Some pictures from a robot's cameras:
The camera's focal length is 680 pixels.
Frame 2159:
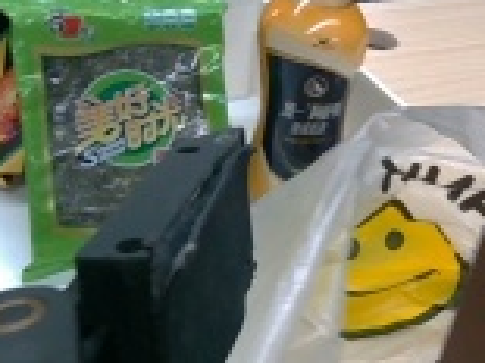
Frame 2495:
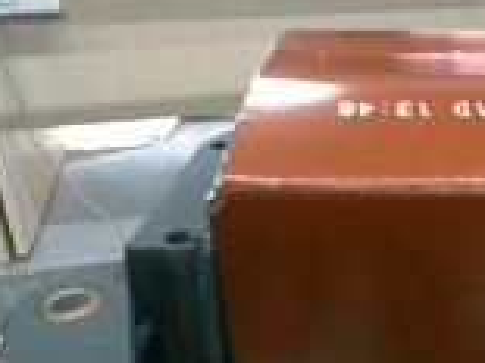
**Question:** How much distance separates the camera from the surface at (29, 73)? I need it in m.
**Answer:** 1.524 m

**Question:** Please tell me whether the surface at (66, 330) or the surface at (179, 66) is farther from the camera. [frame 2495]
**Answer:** the surface at (179, 66)

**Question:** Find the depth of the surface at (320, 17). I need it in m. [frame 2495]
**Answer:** 1.483 m

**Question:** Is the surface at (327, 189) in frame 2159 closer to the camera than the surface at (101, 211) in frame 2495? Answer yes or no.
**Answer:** yes

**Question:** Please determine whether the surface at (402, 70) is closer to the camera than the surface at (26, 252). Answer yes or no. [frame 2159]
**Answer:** no

